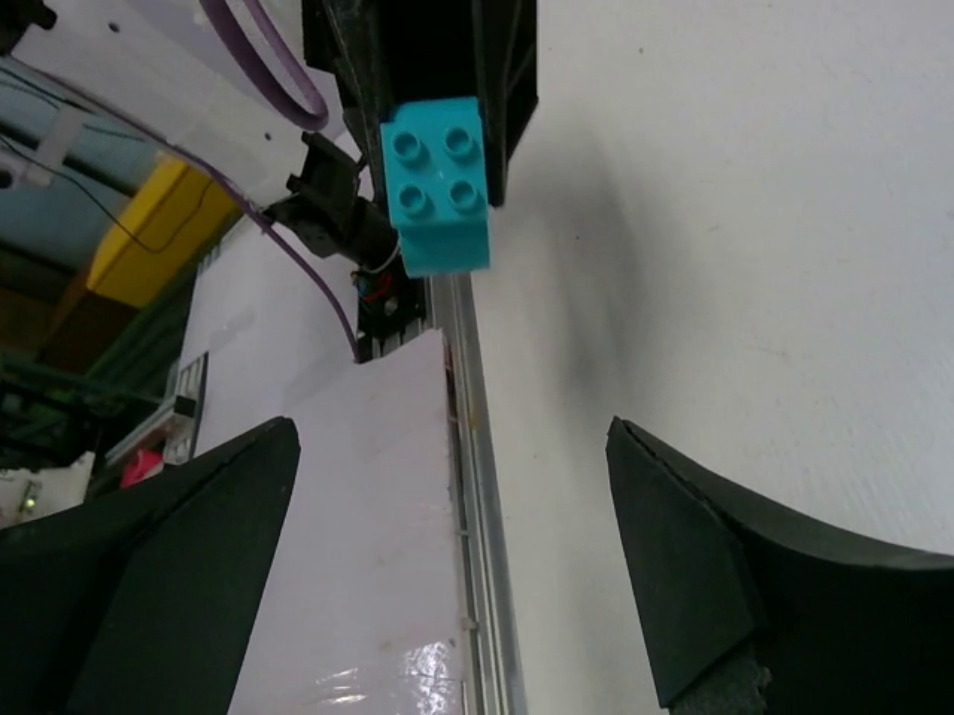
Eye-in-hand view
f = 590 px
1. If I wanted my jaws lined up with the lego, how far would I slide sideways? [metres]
0.008 meters left
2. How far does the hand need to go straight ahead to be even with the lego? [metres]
About 0.086 meters
